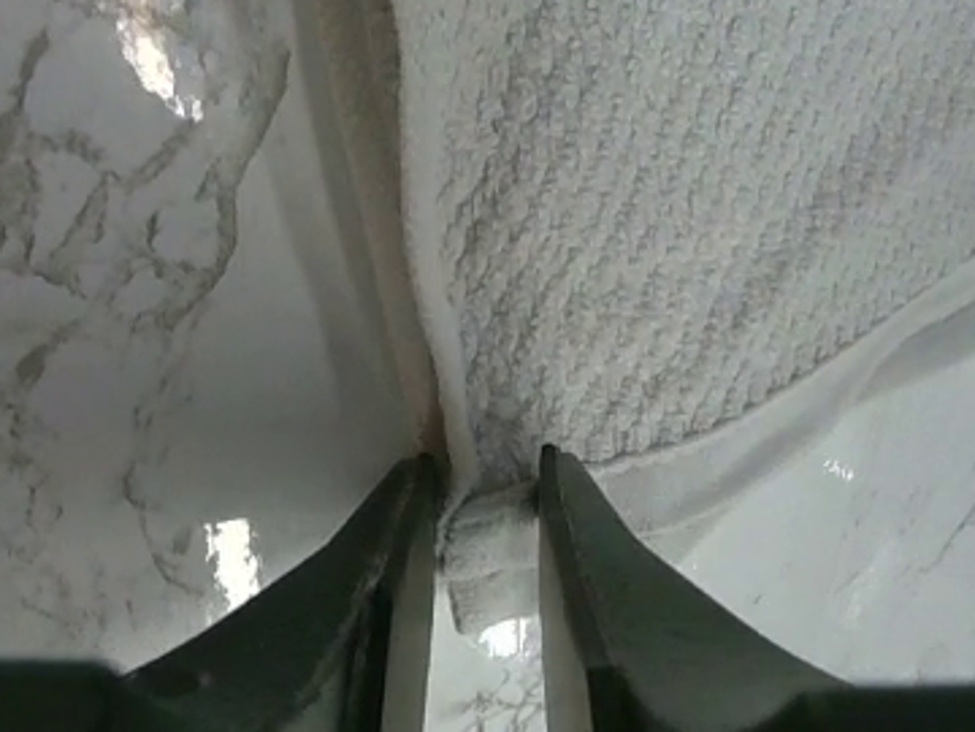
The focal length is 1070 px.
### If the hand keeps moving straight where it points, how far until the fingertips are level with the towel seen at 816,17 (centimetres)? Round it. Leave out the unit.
5

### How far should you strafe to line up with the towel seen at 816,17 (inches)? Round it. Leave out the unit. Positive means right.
+2

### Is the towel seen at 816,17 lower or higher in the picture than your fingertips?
higher

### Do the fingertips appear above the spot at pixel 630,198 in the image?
no

